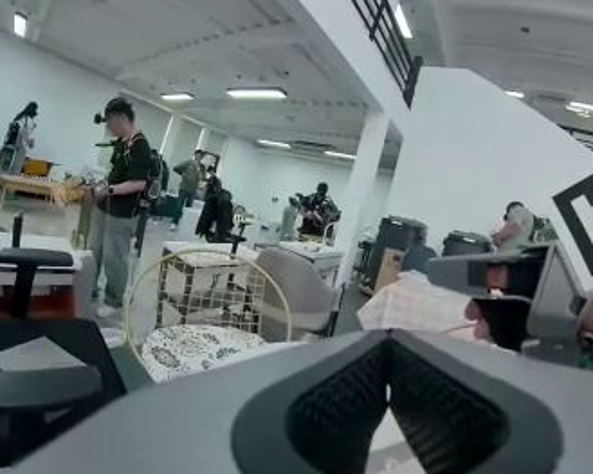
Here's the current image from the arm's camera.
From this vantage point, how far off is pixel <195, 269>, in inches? 69.4 inches
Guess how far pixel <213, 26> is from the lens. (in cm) 268.5 centimeters
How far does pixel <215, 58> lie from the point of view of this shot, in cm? 354.6 centimeters
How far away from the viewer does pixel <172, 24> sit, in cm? 284.4 centimeters
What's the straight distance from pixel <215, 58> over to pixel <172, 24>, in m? 0.817 meters
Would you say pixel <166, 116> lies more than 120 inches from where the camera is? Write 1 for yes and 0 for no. 1
